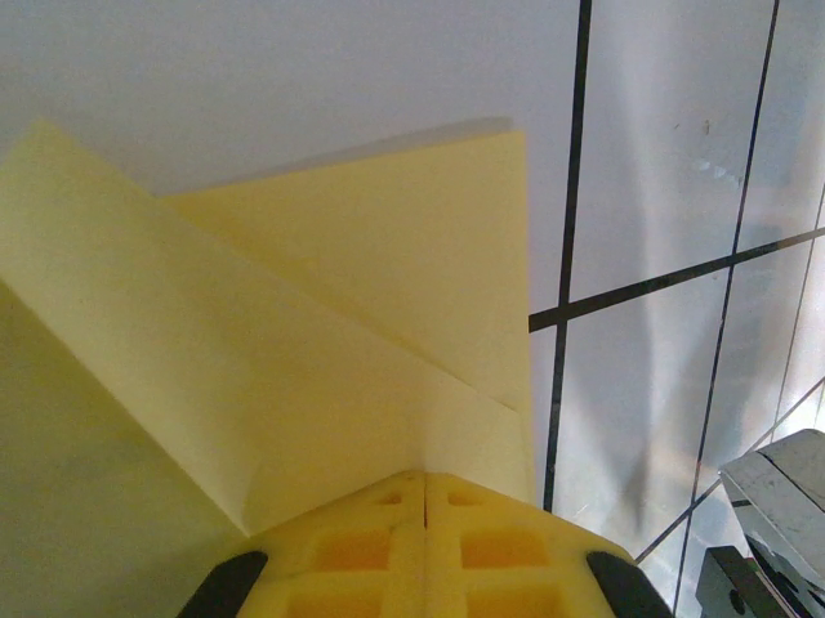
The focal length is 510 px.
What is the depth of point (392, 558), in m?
0.063
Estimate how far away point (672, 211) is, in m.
0.137
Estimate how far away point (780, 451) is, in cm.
11.3
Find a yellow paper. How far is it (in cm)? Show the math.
Position in the image: (285, 404)
Opposite edges: (182, 466), (297, 281)
Apparent size = √((297 − 182)² + (466 − 281)²) = 218 px
Actual size ≈ 2.8 cm
Distance from the camera = focal length × actual size / apparent size = 510 × 2.8 / 218 = 6.6 cm
